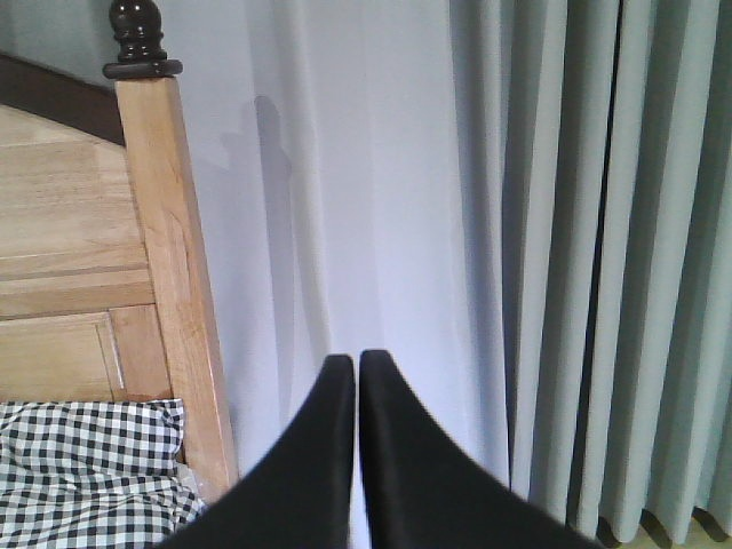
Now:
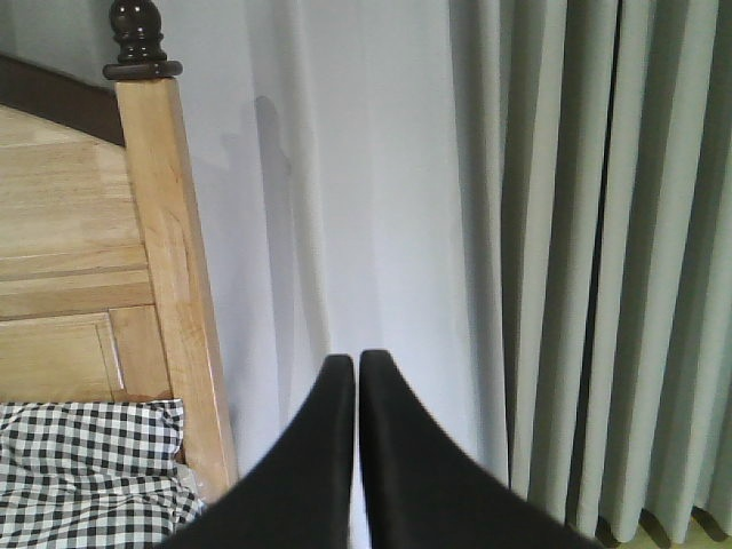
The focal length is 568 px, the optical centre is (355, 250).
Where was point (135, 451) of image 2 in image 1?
[135, 450]
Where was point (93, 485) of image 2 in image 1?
[93, 485]
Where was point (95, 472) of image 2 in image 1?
[95, 472]
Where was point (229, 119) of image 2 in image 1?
[229, 119]
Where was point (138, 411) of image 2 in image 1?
[139, 410]
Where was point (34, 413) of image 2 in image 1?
[35, 412]
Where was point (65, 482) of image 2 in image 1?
[65, 481]
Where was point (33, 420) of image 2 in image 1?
[33, 419]
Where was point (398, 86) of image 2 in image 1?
[399, 86]
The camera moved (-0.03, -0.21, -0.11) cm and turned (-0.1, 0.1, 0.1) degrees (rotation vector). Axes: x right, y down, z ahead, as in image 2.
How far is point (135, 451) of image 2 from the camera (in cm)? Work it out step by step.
Same point in image 1: (135, 450)
Lens distortion: small
With the camera's turn undone = (135, 450) rotated by (0.1, -0.1, -0.1) degrees = (134, 449)
Parallax in y = 449 - 451 = -2 px, too small to triangulate
Depth ≈ 78.3 cm
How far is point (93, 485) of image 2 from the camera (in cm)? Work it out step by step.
Same point in image 1: (93, 485)
Lens distortion: small
With the camera's turn undone = (93, 485) rotated by (0.1, -0.1, -0.1) degrees = (92, 484)
Parallax in x = 92 - 93 = -1 px, too small to triangulate
Depth ≈ 74.1 cm
